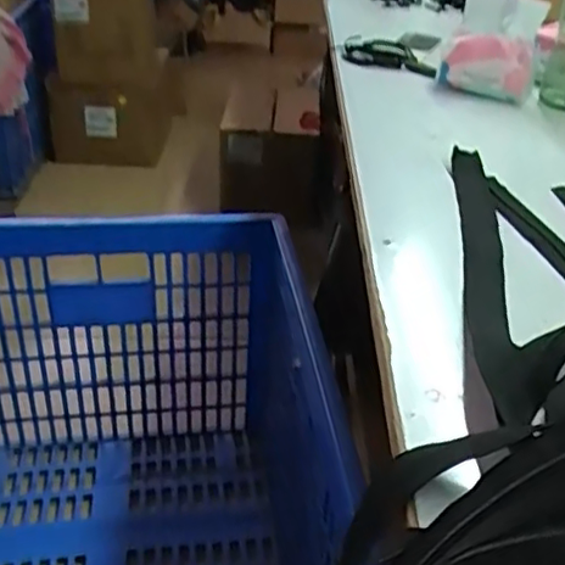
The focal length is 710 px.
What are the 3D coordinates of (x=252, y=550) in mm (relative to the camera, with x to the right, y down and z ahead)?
(-50, 457, 1235)

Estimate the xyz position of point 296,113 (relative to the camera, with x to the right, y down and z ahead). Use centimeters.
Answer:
(4.6, -54.1, 226.9)

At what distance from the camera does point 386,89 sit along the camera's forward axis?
39.44 inches

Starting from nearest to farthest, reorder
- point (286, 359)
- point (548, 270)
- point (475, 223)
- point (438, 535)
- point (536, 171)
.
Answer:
point (438, 535) < point (548, 270) < point (475, 223) < point (536, 171) < point (286, 359)

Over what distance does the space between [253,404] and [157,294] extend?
0.33 metres

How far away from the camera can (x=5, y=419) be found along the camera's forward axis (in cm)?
137.4

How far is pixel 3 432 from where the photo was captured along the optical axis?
138.5 cm

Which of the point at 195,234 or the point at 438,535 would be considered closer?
the point at 438,535

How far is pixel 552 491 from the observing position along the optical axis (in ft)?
0.87

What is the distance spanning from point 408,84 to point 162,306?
58.8cm

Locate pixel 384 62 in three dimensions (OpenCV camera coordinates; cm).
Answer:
(15.1, -32.5, 103.9)

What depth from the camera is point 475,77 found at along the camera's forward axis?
36.86 inches

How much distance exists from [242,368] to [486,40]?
0.77 metres

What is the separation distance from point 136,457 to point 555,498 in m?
1.25

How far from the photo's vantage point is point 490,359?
0.47 meters

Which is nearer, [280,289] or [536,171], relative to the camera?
[536,171]

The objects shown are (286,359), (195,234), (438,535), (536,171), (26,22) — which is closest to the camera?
(438,535)

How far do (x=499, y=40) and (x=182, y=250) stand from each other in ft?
2.01

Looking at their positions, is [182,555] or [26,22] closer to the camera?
[182,555]

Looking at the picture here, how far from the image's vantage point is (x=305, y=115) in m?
2.27

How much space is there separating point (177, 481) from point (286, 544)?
0.25 metres

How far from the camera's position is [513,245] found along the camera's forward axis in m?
0.62

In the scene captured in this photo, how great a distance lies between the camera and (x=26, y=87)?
6.135 ft
